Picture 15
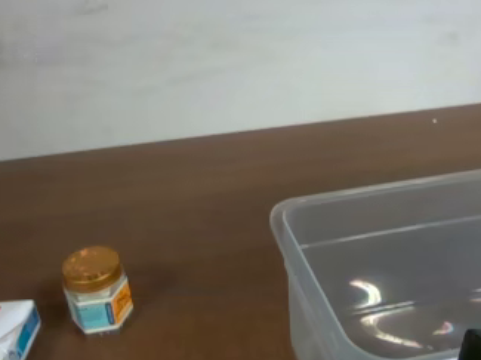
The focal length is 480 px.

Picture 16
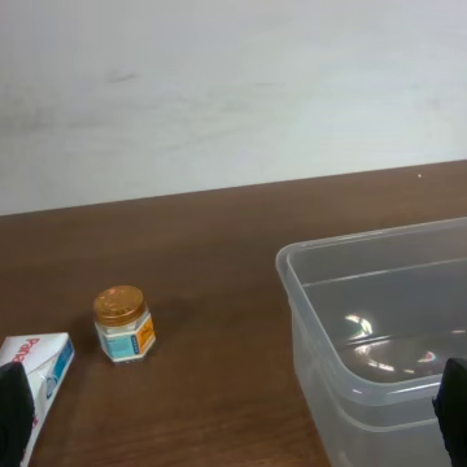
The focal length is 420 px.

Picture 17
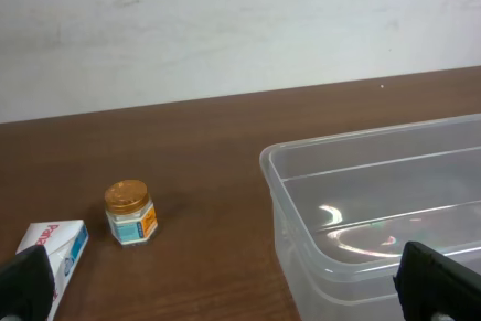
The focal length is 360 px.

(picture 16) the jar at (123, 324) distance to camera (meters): 0.32
